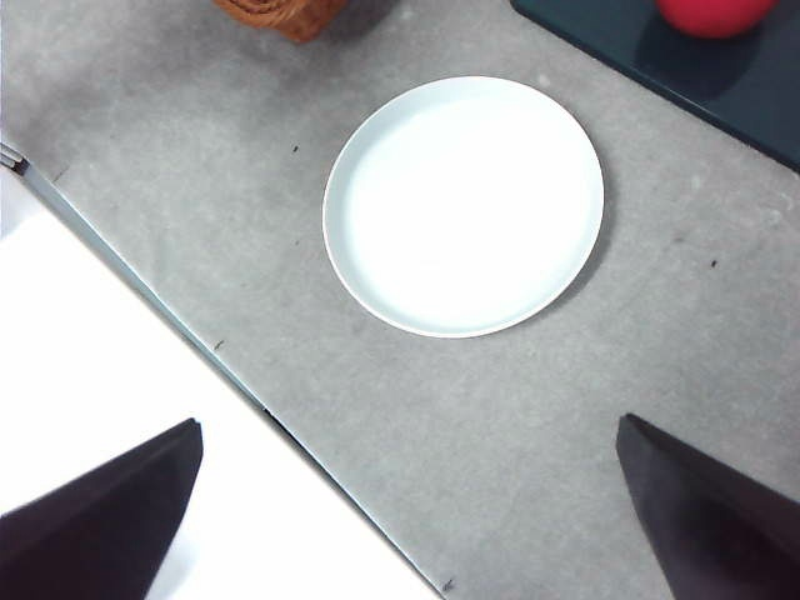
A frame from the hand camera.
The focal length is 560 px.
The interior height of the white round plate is 0.013 m.
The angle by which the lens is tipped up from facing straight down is 20 degrees.
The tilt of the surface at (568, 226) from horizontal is 15 degrees.
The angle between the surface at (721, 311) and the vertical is 90 degrees.
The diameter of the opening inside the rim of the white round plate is 0.177 m.
